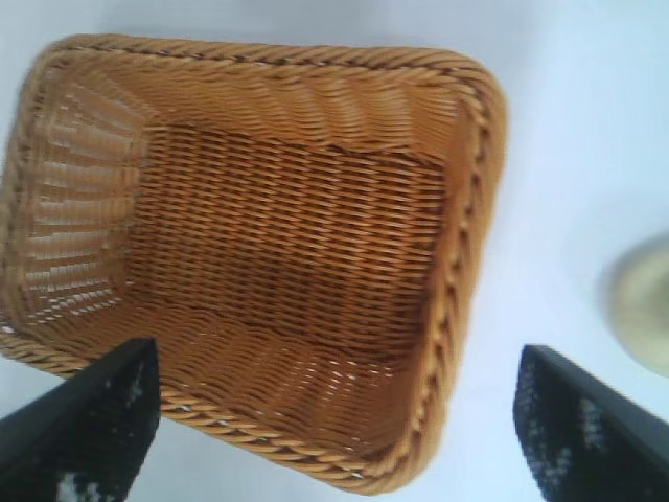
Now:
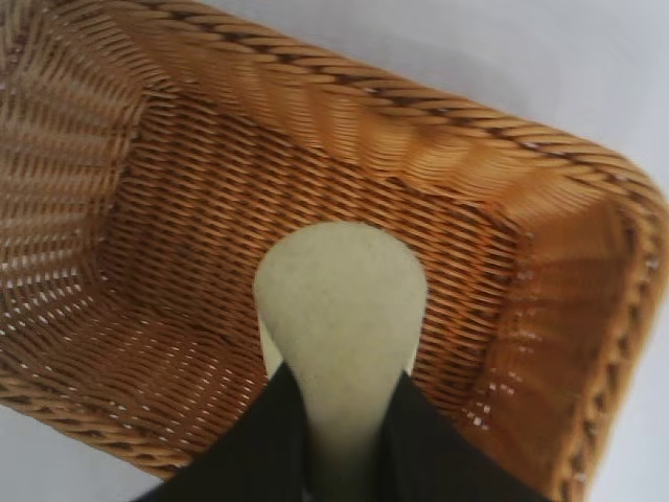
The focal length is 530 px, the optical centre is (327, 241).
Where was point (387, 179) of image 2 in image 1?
[327, 148]
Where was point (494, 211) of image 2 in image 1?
[420, 153]
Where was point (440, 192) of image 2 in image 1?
[370, 147]
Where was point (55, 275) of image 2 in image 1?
[89, 282]
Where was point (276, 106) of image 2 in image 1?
[221, 106]
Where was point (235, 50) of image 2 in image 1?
[166, 62]
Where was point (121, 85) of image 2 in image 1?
[124, 125]
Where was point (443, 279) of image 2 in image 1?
[385, 222]
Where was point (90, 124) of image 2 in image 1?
[103, 159]
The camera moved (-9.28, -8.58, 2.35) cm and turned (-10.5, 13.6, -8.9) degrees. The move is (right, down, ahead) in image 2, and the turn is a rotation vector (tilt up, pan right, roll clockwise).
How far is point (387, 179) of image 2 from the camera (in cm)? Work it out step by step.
Same point in image 1: (327, 148)
Lens distortion: small
Without the rotation = (327, 148) rotated by (10.5, -13.6, 8.9) degrees = (219, 30)
Shift in x = 219 - 387 = -168 px
Pixels from centre = 219 - 327 = -108 px
Depth = (focal length * move right - pixels from centre * move ahead) / shift = (530 * (-9.28) - (-108) * 2.35) / (-168) = (-4918.4 - (-253.8)) / (-168) = -4664.6 / (-168) = 27.8 cm
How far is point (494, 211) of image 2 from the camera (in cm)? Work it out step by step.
Same point in image 1: (420, 153)
Lens distortion: small
Without the rotation = (420, 153) rotated by (10.5, -13.6, 8.9) degrees = (315, 58)
Shift in x = 315 - 494 = -179 px
Pixels from centre = 315 - 327 = -12 px
Depth = (focal length * move right - pixels from centre * move ahead) / shift = (530 * (-9.28) - (-12) * 2.35) / (-179) = (-4918.4 - (-28.2)) / (-179) = -4890.2 / (-179) = 27.3 cm
